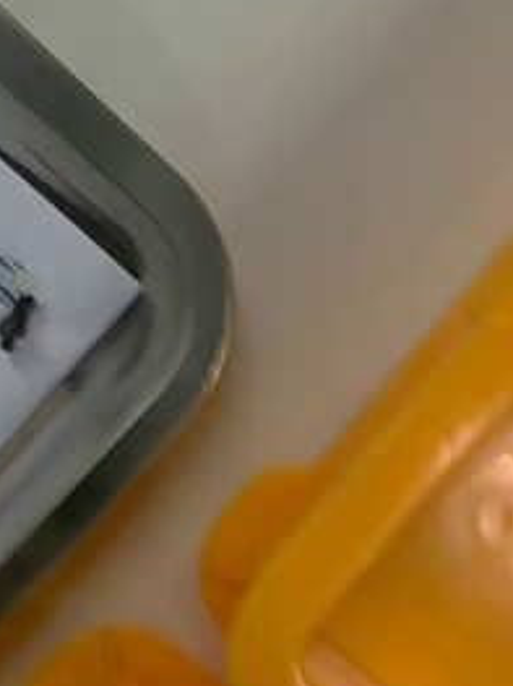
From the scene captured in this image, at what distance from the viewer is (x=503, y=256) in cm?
28.0

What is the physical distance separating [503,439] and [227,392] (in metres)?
0.075

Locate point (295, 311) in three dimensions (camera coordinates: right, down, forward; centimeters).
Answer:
(0.9, -0.8, 26.9)

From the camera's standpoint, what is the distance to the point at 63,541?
23.1 centimetres

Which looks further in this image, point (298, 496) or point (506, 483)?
point (506, 483)

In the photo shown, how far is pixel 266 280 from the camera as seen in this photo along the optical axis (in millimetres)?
267

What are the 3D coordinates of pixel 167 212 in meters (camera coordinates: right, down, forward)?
(-0.020, -0.029, 0.229)

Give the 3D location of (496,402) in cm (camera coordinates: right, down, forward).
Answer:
(4.7, 1.2, 21.0)

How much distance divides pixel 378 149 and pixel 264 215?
34 millimetres

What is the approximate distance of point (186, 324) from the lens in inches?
9.28

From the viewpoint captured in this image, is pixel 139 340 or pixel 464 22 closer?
pixel 139 340

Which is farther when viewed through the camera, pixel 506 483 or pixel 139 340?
pixel 506 483

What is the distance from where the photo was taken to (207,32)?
0.259 m

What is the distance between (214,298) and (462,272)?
0.254 feet

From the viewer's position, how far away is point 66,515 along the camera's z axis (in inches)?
9.06

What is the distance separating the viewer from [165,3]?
0.256m

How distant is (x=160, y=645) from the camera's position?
260 mm

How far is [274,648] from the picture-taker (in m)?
0.203

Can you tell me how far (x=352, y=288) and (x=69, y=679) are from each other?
12.1 centimetres

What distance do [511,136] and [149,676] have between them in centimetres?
16.5
